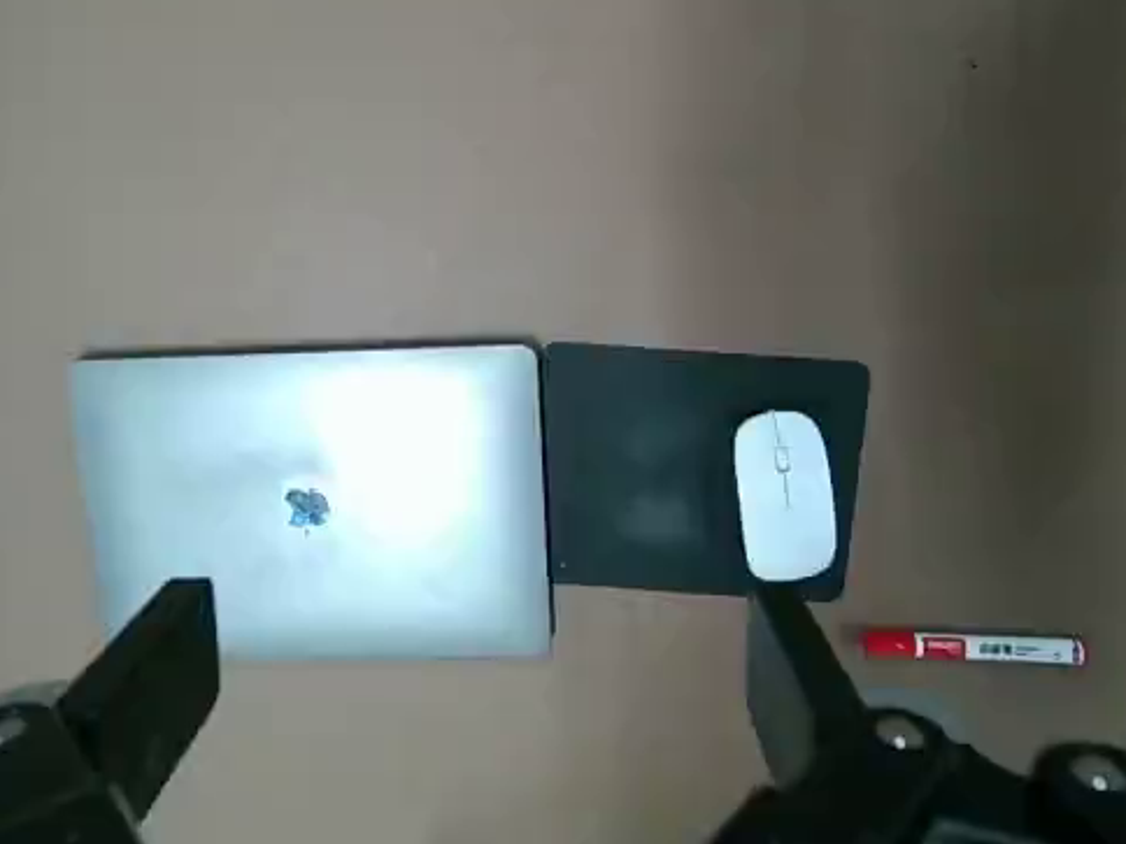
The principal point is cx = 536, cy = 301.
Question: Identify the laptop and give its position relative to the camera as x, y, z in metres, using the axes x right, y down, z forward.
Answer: (-0.118, 0.124, 0.585)

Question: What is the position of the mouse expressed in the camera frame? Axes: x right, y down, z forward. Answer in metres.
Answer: (0.157, 0.133, 0.561)

